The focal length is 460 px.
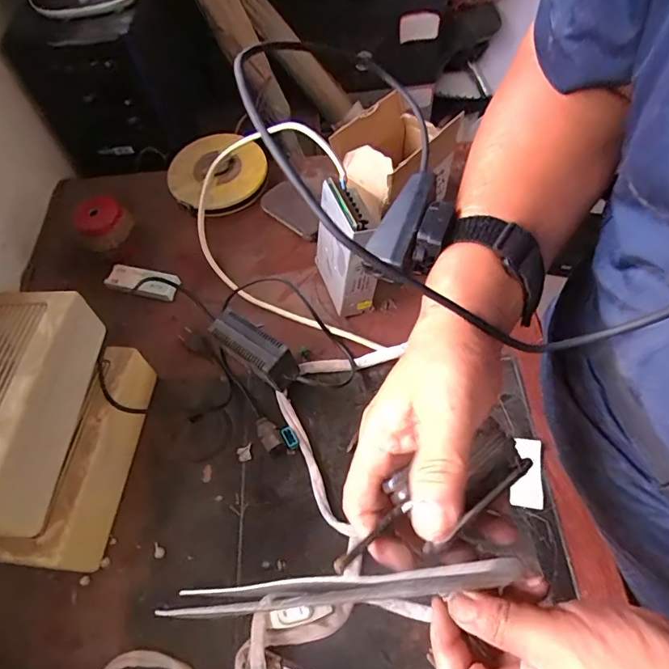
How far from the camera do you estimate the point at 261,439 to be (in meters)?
0.480

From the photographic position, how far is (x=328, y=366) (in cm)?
53.3

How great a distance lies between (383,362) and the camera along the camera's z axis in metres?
0.531

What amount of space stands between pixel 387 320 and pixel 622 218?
318 millimetres

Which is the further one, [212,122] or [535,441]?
[212,122]

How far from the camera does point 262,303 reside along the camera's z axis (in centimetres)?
57.8

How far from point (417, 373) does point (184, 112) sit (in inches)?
30.19

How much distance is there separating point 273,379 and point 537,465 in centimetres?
28.6

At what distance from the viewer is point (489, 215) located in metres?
0.284

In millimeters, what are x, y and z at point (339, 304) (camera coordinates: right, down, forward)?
(5, -35, 557)

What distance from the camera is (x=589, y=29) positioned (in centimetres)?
26.2

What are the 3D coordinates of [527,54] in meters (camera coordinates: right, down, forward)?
(0.125, -0.182, 0.315)

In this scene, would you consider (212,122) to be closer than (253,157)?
No

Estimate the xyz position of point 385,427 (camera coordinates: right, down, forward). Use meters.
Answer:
(0.027, 0.050, 0.247)

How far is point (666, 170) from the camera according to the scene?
0.211 metres

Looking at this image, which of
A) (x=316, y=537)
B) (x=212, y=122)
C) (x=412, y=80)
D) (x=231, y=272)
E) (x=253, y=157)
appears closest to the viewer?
(x=316, y=537)

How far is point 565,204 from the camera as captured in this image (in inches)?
12.01

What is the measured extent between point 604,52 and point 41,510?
0.512 meters

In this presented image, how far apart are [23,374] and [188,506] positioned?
7.93 inches

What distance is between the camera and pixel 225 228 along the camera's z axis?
65.9cm

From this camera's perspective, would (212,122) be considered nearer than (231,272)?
No

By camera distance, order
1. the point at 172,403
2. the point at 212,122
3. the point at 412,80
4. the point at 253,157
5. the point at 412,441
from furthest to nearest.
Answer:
the point at 412,80
the point at 212,122
the point at 253,157
the point at 172,403
the point at 412,441

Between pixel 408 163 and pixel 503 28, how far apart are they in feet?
3.300
